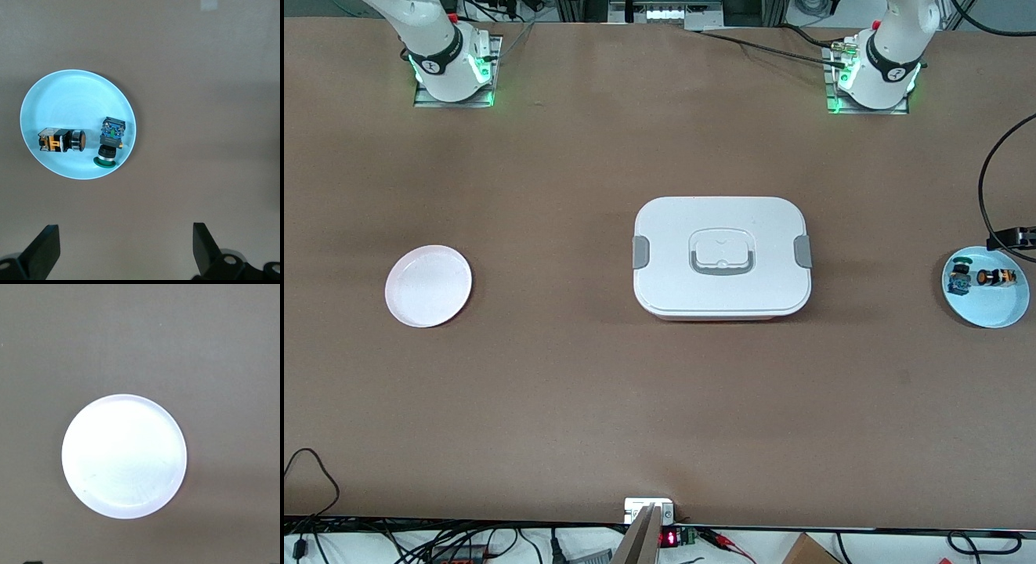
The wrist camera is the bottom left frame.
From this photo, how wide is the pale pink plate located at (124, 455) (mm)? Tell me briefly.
187 millimetres
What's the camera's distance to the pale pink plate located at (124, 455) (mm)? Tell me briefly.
It's 570 millimetres away.
